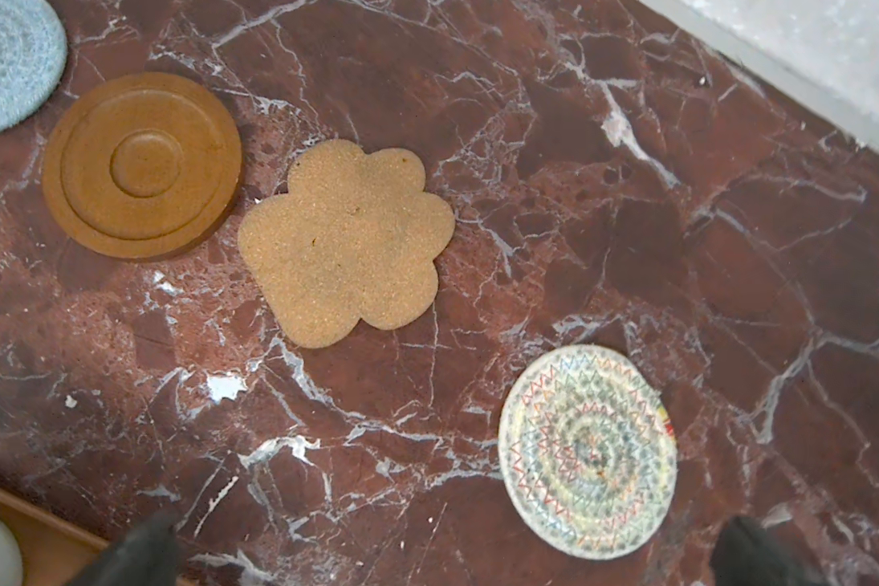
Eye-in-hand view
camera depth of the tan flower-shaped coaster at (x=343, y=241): 32.5 cm
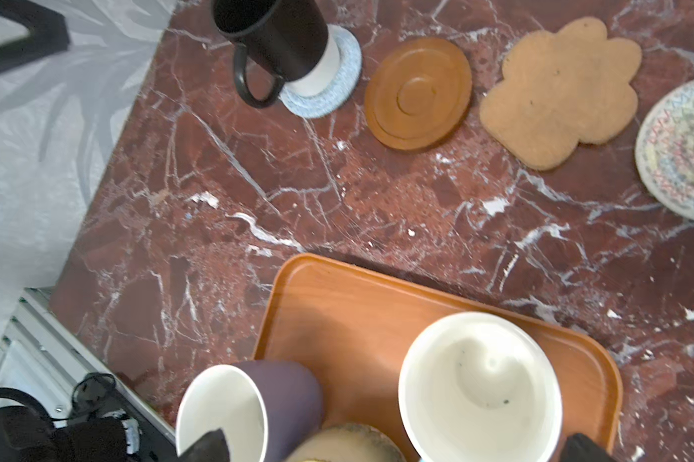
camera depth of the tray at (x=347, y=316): 32.5 cm
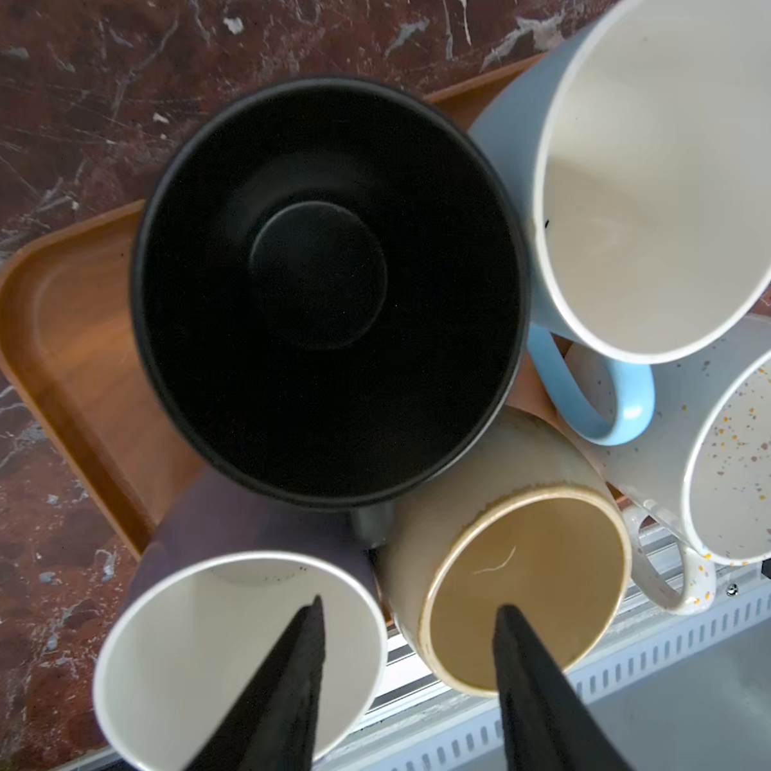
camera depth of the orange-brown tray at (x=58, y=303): 16.8 cm
